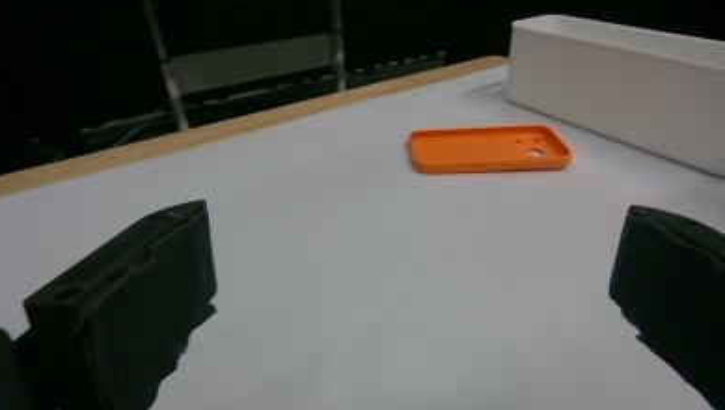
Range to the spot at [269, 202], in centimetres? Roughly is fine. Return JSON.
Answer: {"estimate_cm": 35}
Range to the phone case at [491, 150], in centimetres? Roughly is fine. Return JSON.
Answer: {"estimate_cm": 41}
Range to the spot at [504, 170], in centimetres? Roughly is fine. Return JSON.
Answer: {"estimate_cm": 38}
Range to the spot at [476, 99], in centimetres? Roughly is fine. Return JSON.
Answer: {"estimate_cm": 53}
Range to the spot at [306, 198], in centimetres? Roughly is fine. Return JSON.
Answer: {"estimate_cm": 35}
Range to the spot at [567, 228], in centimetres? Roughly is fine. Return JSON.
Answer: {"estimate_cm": 31}
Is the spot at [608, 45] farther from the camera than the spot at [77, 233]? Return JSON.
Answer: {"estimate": true}
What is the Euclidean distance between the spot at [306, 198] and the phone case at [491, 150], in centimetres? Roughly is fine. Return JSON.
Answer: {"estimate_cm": 20}
